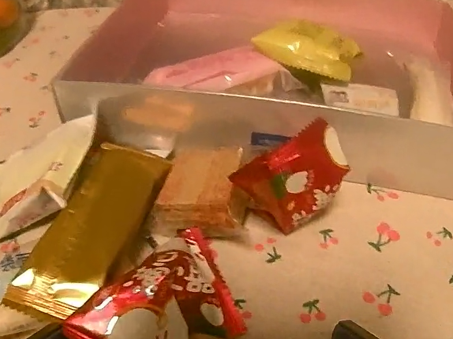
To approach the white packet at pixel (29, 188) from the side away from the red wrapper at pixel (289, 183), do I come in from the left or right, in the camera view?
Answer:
Left
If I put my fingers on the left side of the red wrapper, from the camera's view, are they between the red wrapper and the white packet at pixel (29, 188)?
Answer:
Yes
